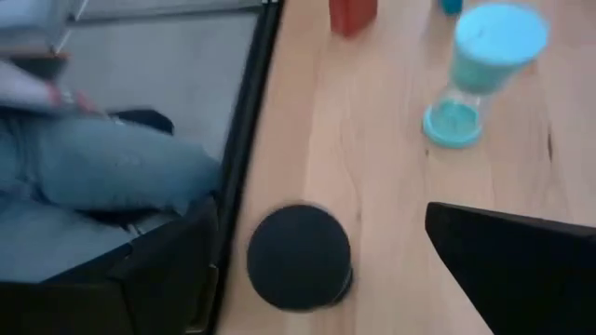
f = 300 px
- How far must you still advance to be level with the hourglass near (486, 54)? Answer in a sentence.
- Projected onto the approach axis, the distance from the fingertips to the hourglass near (486, 54) comes to 70mm.
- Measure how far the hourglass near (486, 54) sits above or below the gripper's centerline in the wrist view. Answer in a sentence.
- Viewed through the wrist-mounted camera, the hourglass near (486, 54) is displaced vertically from the gripper's boresight by 55mm up.
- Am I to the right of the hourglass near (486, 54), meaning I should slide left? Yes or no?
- no
